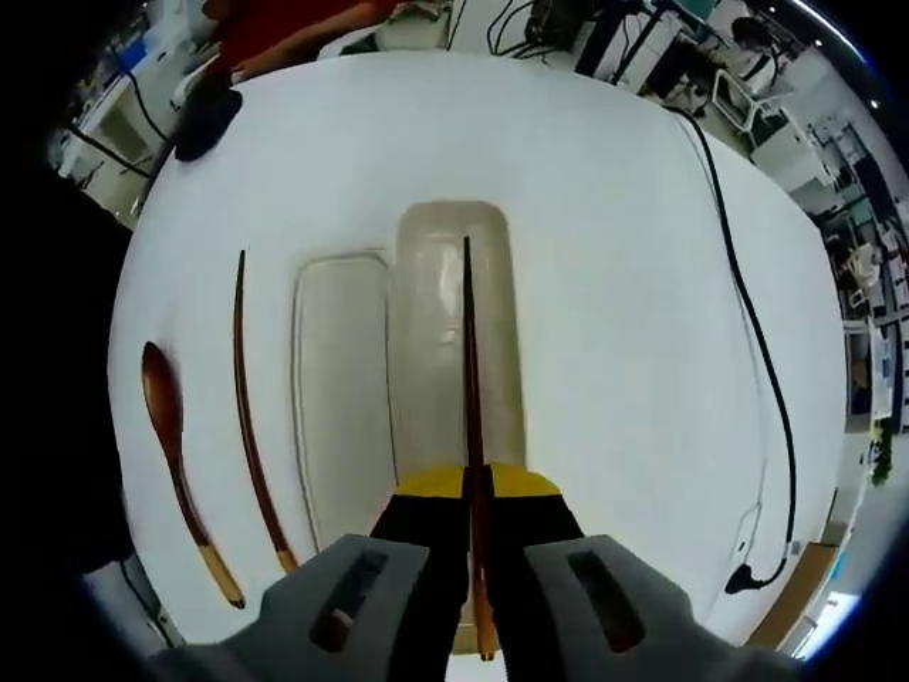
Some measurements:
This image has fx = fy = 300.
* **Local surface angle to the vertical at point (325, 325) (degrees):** 90
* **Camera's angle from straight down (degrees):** 10
